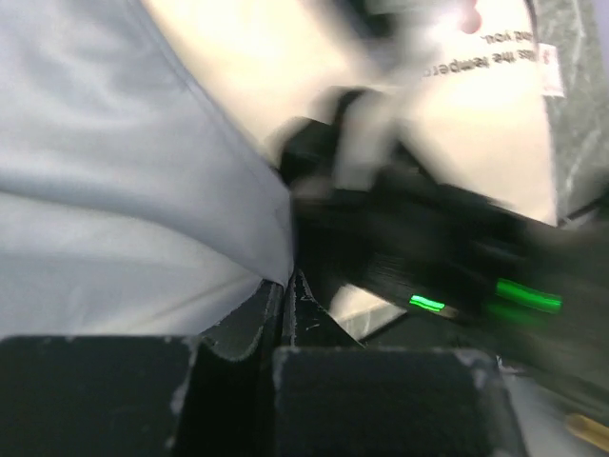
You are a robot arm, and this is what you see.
Query: Does the gap between the lens and the pillow seen at (x=476, y=115) exceed 0.1 m?
Result: Yes.
Query: From this vantage point, how far off is pixel (x=240, y=97)? (in m) Digits only.
Result: 0.250
Query: How far back from the lens is pixel (x=520, y=58)? (in m) Digits only.
Result: 0.331
Query: Distance of the pillow seen at (x=476, y=115) relative to the grey pillowcase seen at (x=114, y=191)? (in m) Digits only.
Result: 0.289
Query: Give me the depth of the grey pillowcase seen at (x=114, y=191). (in m) Digits only.
Result: 0.199
Query: Tell me the distance from the viewpoint to pixel (x=484, y=90). (in m) Digits only.
Result: 0.324
Query: how far pixel (x=520, y=58) from pixel (x=134, y=178)
(in m) Digits only.
Result: 0.340
Query: If I'm looking through this camera, how far away is pixel (x=134, y=178)? (in m) Digits only.
Result: 0.202
